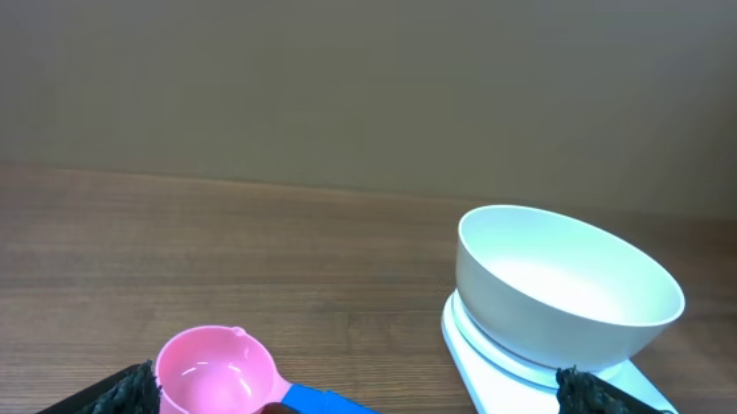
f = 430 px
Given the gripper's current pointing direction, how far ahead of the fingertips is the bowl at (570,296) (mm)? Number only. 251
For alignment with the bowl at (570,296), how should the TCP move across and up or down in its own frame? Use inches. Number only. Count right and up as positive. [+7.2, -5.6]
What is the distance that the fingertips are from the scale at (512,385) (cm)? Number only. 25.0
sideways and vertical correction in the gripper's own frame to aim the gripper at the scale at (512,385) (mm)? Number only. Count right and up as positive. [+106, -160]
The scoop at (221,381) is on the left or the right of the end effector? left
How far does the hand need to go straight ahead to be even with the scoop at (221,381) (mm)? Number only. 147
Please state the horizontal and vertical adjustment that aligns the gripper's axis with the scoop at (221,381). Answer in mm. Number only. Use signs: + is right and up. [-98, -142]
